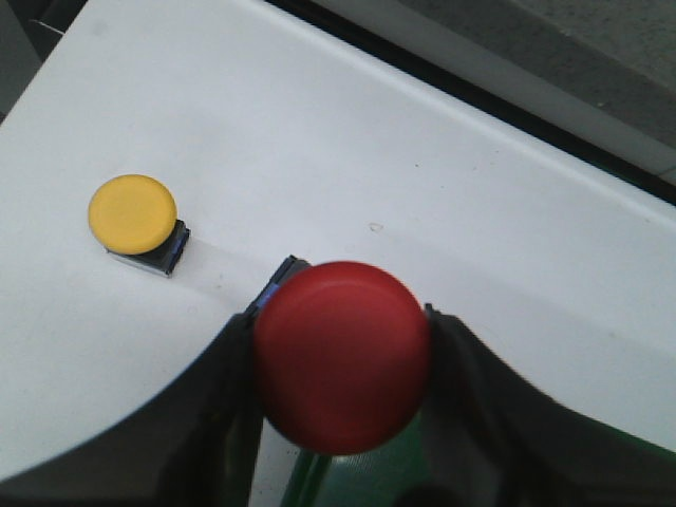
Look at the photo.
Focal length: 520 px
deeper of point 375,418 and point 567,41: point 567,41
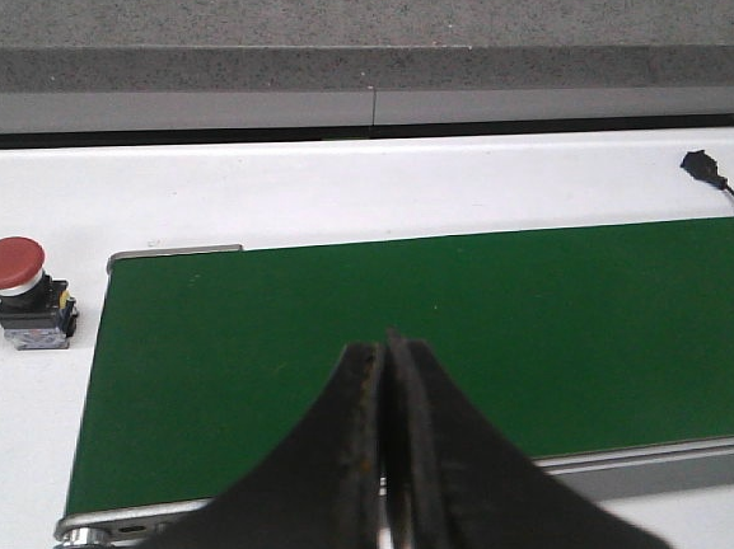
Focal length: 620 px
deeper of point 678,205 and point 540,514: point 678,205
